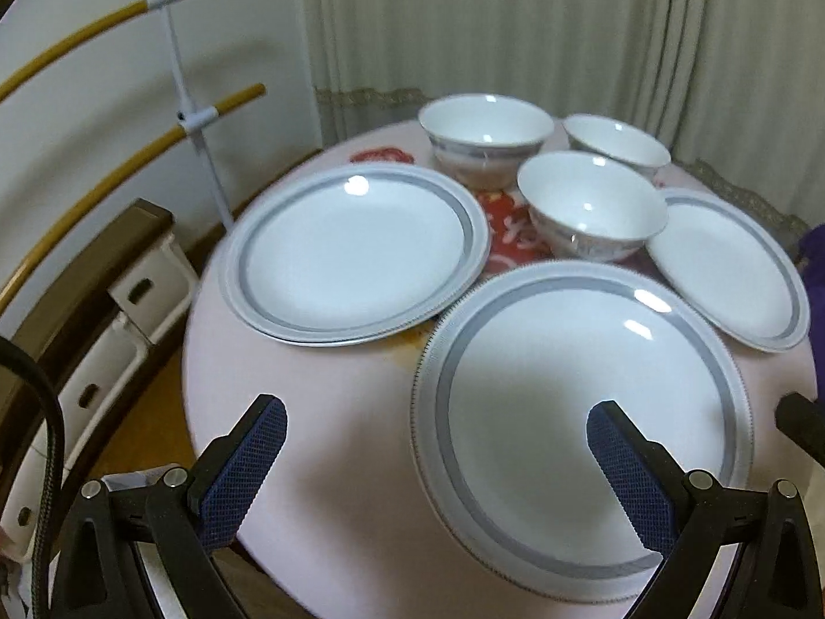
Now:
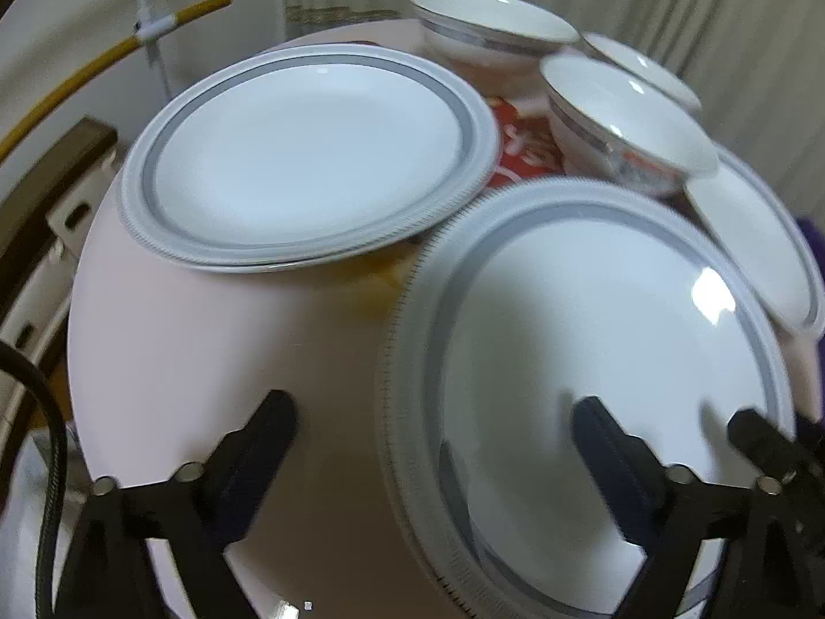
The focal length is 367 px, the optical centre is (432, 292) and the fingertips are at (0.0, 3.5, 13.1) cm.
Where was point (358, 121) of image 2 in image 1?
[389, 224]
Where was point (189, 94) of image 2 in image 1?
[264, 208]
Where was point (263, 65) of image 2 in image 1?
[314, 183]
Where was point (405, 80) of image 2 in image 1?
[421, 191]
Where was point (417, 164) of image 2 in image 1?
[434, 258]
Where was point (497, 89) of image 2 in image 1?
[497, 184]
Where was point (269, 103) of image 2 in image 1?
[323, 213]
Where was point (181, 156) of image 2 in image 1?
[265, 258]
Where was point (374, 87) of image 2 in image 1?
[398, 200]
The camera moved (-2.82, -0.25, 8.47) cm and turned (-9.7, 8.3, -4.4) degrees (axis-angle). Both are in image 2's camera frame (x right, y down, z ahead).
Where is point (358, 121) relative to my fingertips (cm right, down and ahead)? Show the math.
In image 1: (389, 224)
Lens distortion: too large to triangulate
Depth by eye: about 20.9 cm
Right of the camera: about -4.6 cm
Down from the camera: about -10.7 cm
Offset = (right, down, depth) - fingertips = (-4.6, -10.7, 20.9) - (0.0, 3.5, 13.1) = (-4.6, -14.2, 7.8) cm
Between the fingers? no
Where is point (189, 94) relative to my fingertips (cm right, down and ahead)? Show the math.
In image 1: (264, 208)
Lens distortion: too large to triangulate
Depth by eye: about 17.2 cm
Right of the camera: about -15.6 cm
Down from the camera: about -12.7 cm
Offset = (right, down, depth) - fingertips = (-15.6, -12.7, 17.2) - (0.0, 3.5, 13.1) = (-15.6, -16.2, 4.1) cm
Between the fingers? no
